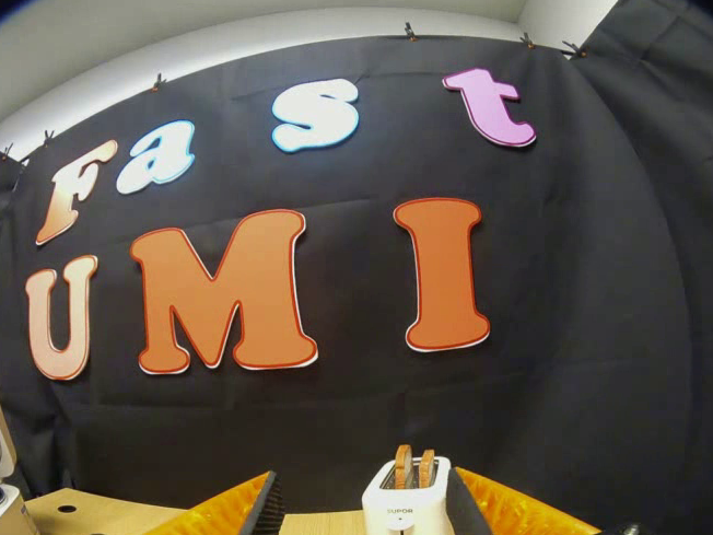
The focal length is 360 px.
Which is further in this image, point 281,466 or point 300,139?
point 300,139

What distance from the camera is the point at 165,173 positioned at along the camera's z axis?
2.342 ft

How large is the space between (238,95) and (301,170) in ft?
1.170

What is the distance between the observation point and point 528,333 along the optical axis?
598mm

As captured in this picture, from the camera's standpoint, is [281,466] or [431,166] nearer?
[281,466]

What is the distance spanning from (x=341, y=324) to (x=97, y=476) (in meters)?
0.784

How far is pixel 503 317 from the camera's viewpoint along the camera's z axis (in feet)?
1.982

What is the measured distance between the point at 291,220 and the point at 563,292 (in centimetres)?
54.6

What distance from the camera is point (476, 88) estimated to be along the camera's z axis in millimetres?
730

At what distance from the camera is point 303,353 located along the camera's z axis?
0.580 m

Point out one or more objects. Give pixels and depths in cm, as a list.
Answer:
- white toaster (405, 516): 33.6 cm

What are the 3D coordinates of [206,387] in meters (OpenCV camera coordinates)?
(-0.285, 0.246, 0.574)

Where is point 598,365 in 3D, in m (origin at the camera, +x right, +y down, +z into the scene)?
(0.474, 0.194, 0.535)

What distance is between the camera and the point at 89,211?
2.312 ft

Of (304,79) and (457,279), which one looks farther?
(304,79)

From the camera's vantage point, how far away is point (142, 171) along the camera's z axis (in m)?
0.726

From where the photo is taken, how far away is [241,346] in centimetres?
58.4

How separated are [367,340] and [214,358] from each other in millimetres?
283
